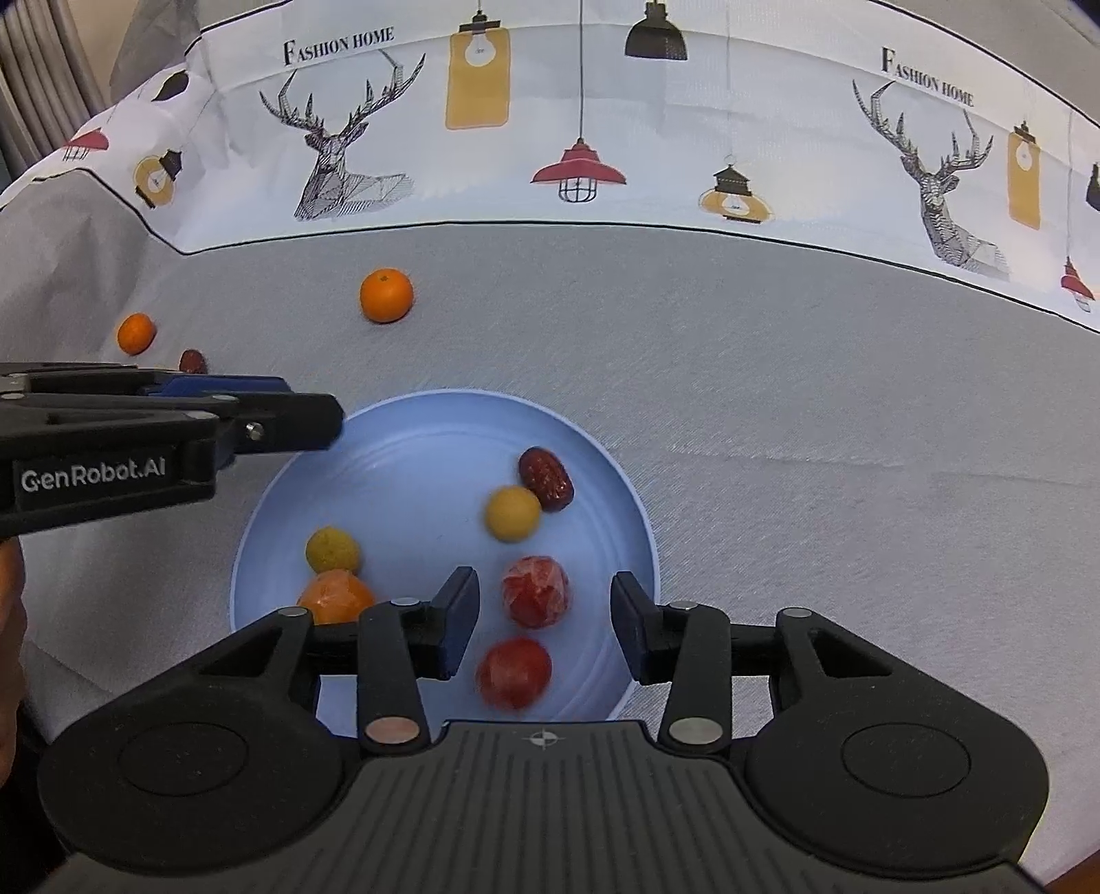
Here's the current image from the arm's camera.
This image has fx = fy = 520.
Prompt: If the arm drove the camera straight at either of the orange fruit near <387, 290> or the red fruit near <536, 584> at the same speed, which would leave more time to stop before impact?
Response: The orange fruit.

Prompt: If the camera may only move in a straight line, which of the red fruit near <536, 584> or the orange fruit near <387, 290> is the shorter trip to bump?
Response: The red fruit.

